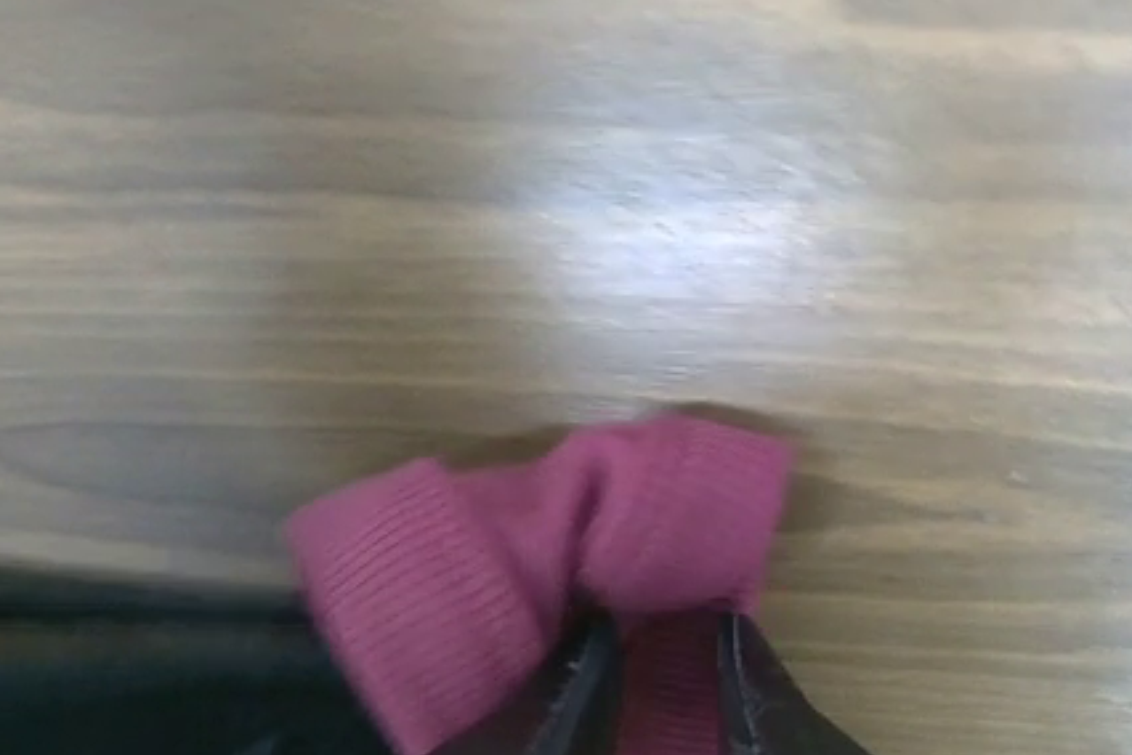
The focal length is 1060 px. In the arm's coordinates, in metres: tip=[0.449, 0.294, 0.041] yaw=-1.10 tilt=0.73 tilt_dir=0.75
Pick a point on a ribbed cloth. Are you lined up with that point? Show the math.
Ribbed cloth: pixel (445, 578)
Where the gripper would land if lowered straight down: (664, 643)
Offset right in the image ≈ -0.019 m
Offset up in the image ≈ 0.015 m
Image right, in the arm's axes = (cos(yaw), sin(yaw)) = (cos(-1.10), sin(-1.10)) = (0.454, -0.891)
Image up, in the arm's axes = (-sin(yaw), cos(yaw)) = (0.891, 0.454)
Move = offset right × image right + offset up × image up = -0.019 × (0.454, -0.891) + 0.015 × (0.891, 0.454) = (0.005, 0.024) m
New position = tip + move = (0.449, 0.294) + (0.005, 0.024) = (0.454, 0.318) m
Length of the move = √(0.005² + 0.024²) = 0.025 m
Lined up (within 0.02 m)? 0.025 ≥ 0.02, so no
